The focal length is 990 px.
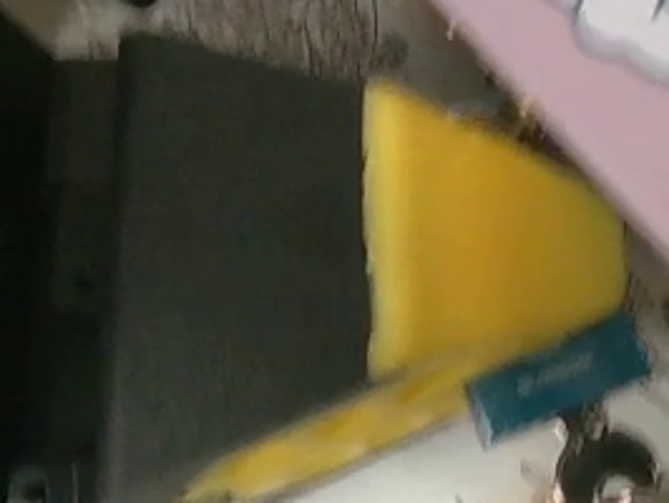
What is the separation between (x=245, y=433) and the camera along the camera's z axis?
112mm

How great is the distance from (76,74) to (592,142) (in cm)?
6.9

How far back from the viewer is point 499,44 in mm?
113

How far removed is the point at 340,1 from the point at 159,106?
0.10 m

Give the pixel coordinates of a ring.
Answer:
[612, 479]

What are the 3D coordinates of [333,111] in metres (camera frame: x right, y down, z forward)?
(0.000, -0.017, 0.118)

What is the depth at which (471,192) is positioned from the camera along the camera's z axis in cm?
11.7

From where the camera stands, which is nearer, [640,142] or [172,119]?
[640,142]

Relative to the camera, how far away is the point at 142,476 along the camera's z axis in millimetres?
114

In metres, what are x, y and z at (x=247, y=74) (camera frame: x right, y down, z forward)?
(-0.010, -0.022, 0.123)

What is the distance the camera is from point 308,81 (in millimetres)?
120

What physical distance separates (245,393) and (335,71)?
0.12m

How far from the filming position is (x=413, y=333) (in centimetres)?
11.0

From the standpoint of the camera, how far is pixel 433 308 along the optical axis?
11.1 centimetres

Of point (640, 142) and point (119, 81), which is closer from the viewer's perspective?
point (640, 142)

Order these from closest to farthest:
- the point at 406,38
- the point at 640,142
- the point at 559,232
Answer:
the point at 640,142, the point at 559,232, the point at 406,38

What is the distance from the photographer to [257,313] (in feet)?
0.38

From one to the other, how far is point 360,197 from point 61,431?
46 millimetres
